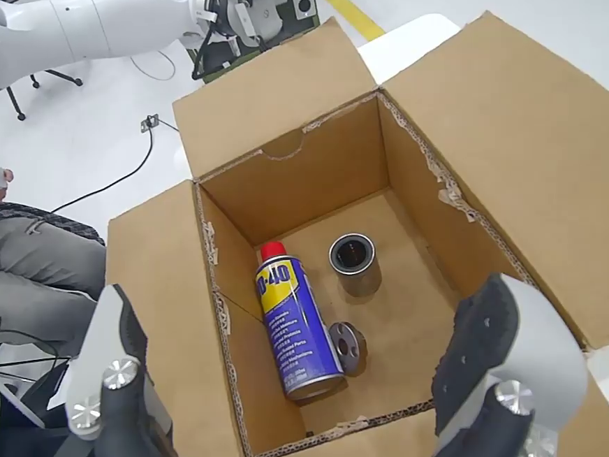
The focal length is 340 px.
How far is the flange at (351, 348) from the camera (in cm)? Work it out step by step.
Actual span ≈ 6.0 cm
Opposite edges: (341, 321), (361, 373)
Span in pixels = √((361 - 341)² + (373 - 321)²) = 56 px
Distance from the camera = focal length × actual span / span in pixels = 340 × 6.0 / 56 = 36.4 cm
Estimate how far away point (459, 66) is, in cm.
30.3
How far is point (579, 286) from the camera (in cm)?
20.0
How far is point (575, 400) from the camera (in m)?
0.070
